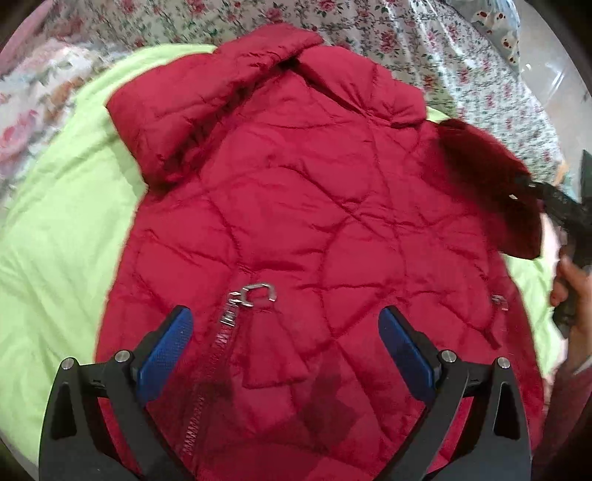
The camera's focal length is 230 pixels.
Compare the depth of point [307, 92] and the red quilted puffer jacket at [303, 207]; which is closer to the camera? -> the red quilted puffer jacket at [303, 207]
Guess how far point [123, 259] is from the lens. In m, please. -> 0.128 m
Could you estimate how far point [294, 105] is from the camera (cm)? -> 23.6 cm
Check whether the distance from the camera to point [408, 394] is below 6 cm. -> no
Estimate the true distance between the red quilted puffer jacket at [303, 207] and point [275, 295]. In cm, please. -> 7.4 cm
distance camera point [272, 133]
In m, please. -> 0.209 m
